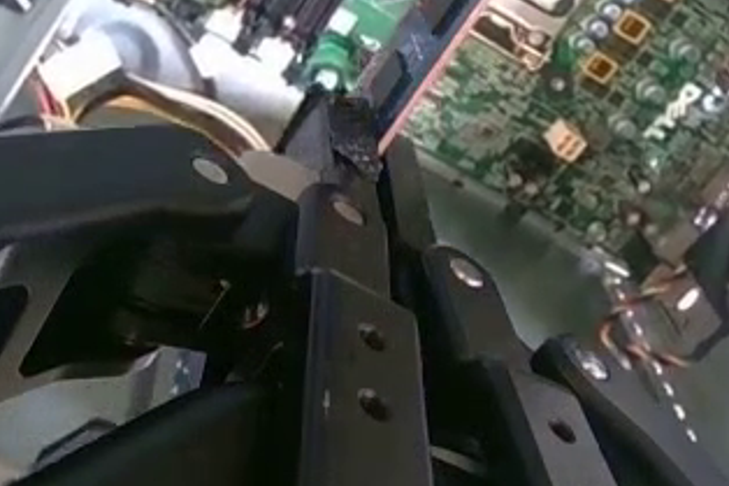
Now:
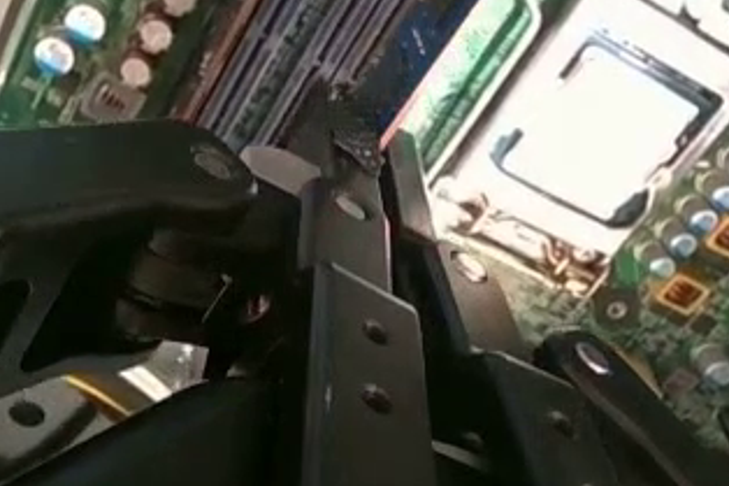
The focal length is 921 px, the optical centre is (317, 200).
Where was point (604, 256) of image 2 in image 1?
[548, 39]
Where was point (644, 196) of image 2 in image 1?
out of view
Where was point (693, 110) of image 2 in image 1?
out of view
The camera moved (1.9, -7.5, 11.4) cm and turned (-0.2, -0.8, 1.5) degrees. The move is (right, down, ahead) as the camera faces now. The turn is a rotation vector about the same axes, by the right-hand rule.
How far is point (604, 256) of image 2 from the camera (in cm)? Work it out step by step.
Same point in image 1: (548, 39)
Lens distortion: small
Without the rotation = (548, 39) rotated by (0.2, 0.8, -1.5) degrees = (558, 29)
Shift in y = 29 − 256 = -227 px
Pixels from centre = 29 − 200 = -171 px
Depth = (focal length × move down − pixels from centre × move ahead) ÷ shift = (921 × (-7.5) − (-171) × 11.4) ÷ (-227) = (-6907.5 − (-1949.4)) ÷ (-227) = -4958.1 ÷ (-227) = 21.8 cm
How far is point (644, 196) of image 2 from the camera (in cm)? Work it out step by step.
Same point in image 1: out of view, so can't triangulate
Estimated depth ≈ 20.8 cm
